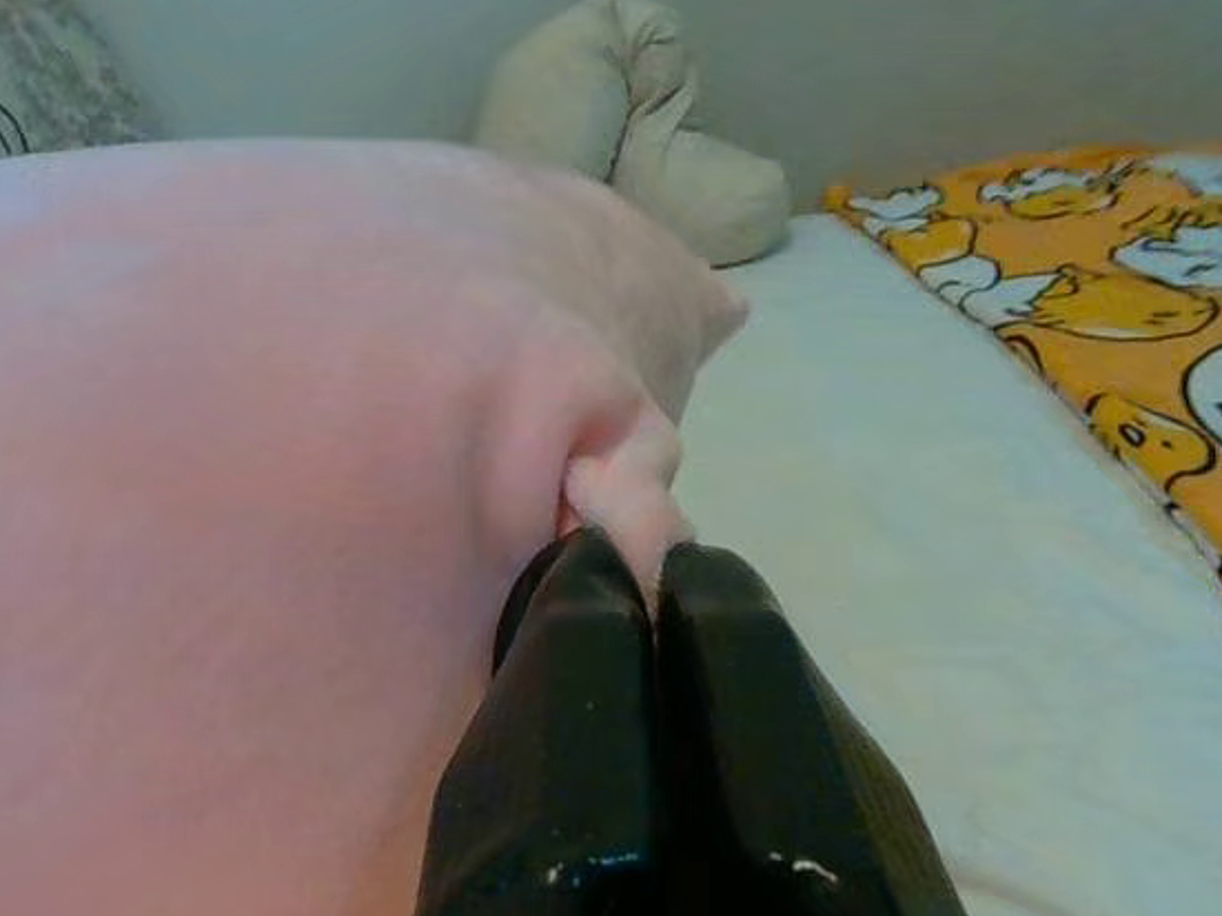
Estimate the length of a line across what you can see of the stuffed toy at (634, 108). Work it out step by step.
Actual span ≈ 34.2 cm
Endpoints: (513, 46), (788, 186)
Span in pixels = √((788 − 513)² + (186 − 46)²) = 309 px
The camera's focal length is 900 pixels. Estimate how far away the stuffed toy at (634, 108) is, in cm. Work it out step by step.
Distance from the camera = focal length × actual span / span in pixels = 900 × 34.2 / 309 = 99.6 cm
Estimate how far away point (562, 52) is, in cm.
95.3
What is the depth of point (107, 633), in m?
0.089
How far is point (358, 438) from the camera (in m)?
0.105
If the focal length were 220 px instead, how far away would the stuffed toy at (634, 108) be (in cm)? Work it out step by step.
Distance from the camera = focal length × actual span / span in pixels = 220 × 34.2 / 309 = 24.3 cm
